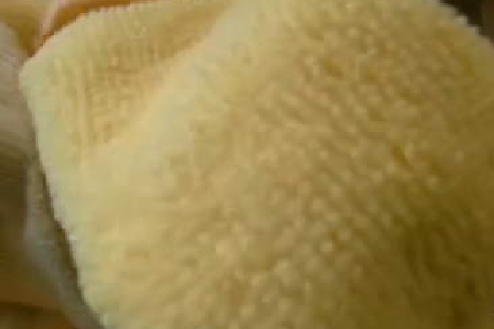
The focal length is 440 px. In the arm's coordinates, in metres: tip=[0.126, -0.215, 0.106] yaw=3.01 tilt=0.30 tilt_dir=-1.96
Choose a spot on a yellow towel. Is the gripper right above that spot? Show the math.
Yellow towel: pixel (317, 170)
Going straight down, the gripper lands at: (289, 212)
Error right in the picture ≈ -0.010 m (as if seen from straight overhead; perspective puts the point's pixel right of the landing spot)
Error up in the picture ≈ 0.025 m
Picture right, in the arm's axes = (cos(yaw), sin(yaw)) = (cos(3.01), sin(3.01)) = (-0.991, 0.131)
Picture up, in the arm's axes = (-sin(yaw), cos(yaw)) = (-0.131, -0.991)
Move = error right · picture right + error up · picture up = -0.010 · (-0.991, 0.131) + 0.025 · (-0.131, -0.991) = (0.007, -0.026) m
New position = tip + move = (0.126, -0.215) + (0.007, -0.026) = (0.133, -0.241) m
Length of the move = √(0.007² + (-0.026)²) = 0.027 m
Lined up (within 0.02 m)? 0.027 ≥ 0.02, so no
